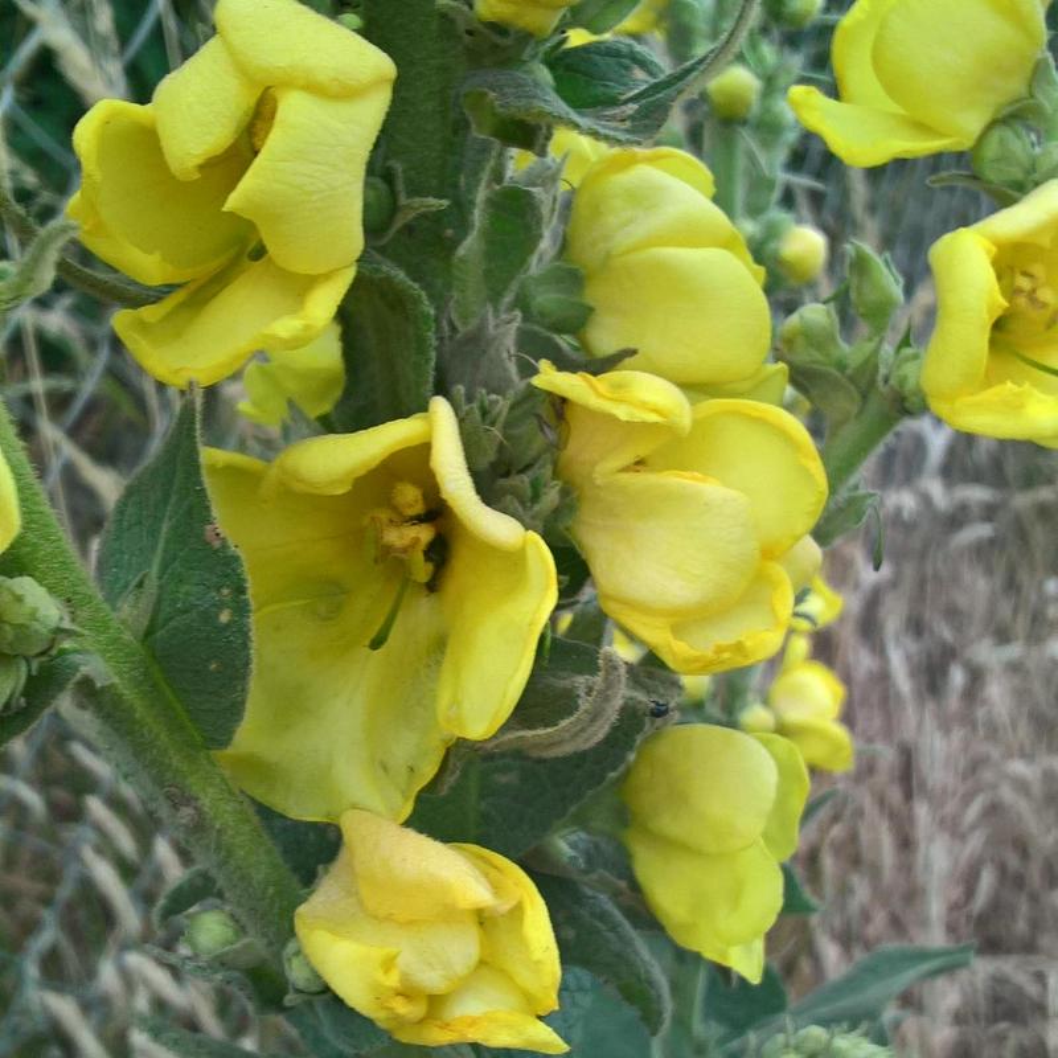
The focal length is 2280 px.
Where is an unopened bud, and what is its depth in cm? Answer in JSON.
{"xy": [873, 286], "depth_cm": 27.1}
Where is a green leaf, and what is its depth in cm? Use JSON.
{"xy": [180, 582], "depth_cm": 22.7}
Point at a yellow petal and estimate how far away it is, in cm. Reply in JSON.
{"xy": [230, 320], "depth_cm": 22.1}
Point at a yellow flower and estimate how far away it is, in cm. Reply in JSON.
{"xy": [373, 611], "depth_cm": 24.3}
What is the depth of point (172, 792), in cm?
23.1
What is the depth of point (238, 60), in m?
0.208
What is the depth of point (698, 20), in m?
0.298
